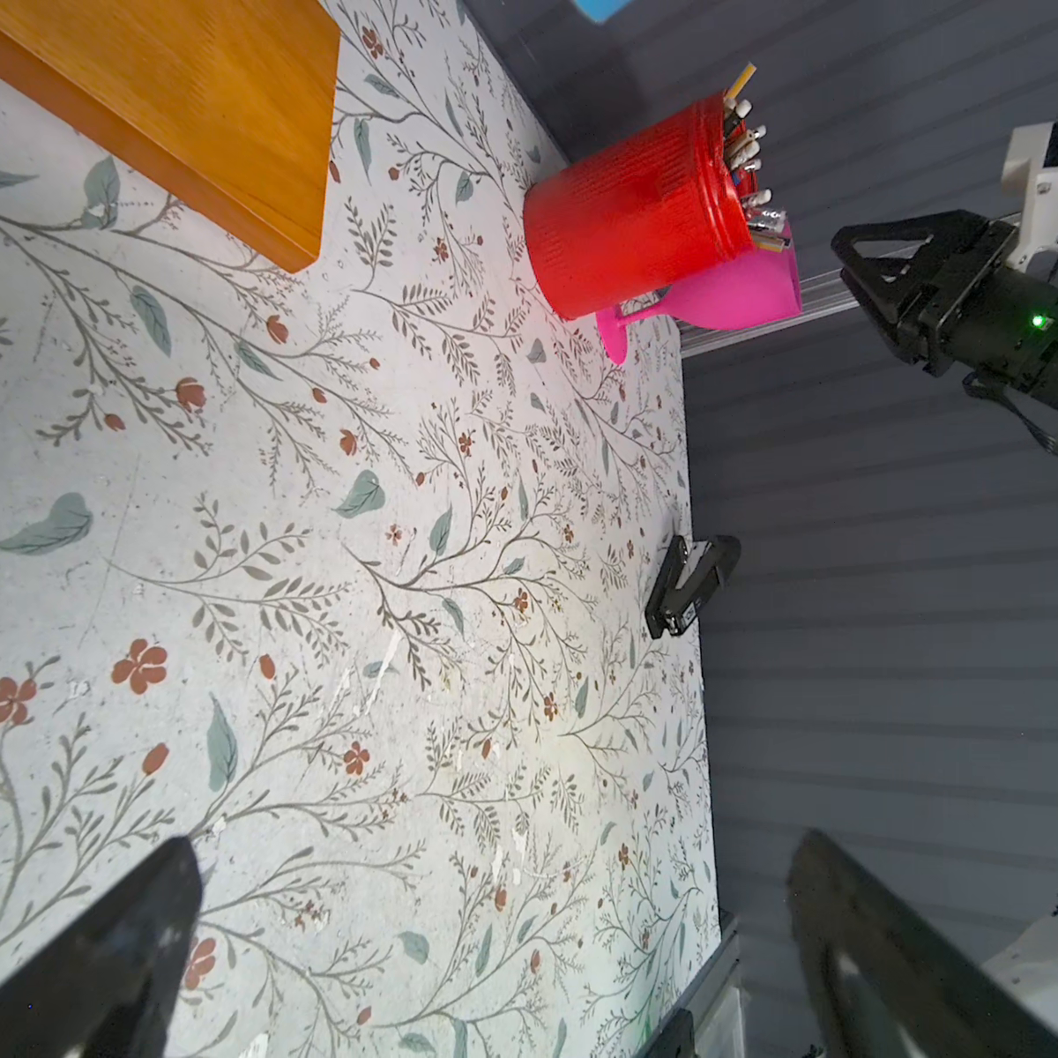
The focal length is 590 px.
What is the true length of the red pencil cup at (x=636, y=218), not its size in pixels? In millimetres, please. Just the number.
147
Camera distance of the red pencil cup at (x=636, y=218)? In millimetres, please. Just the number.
421
